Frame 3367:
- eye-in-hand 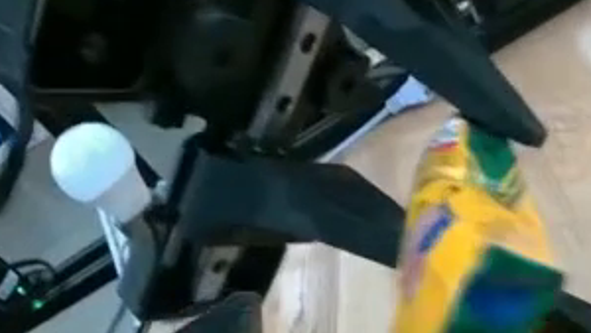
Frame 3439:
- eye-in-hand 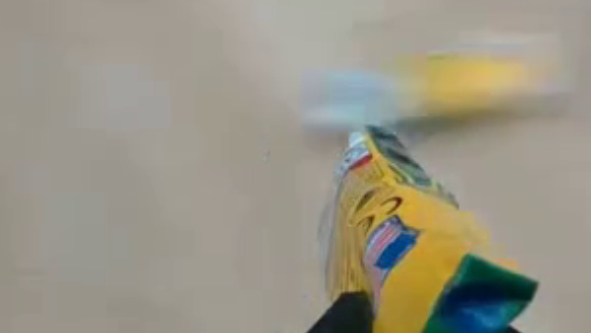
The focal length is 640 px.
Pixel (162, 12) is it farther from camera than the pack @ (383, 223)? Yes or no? yes
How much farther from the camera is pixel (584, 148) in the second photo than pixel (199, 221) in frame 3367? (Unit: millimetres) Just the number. 80
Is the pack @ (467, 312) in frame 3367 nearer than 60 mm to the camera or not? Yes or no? no
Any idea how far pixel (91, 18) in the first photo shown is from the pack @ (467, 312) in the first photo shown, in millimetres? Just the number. 118
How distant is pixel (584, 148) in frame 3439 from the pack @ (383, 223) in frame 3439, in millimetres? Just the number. 198
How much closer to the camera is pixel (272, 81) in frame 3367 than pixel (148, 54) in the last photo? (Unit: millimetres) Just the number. 176
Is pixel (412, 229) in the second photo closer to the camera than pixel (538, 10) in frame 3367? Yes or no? yes
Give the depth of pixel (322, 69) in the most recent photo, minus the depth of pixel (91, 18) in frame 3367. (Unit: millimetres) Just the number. 168
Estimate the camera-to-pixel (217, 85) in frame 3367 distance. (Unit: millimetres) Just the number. 183
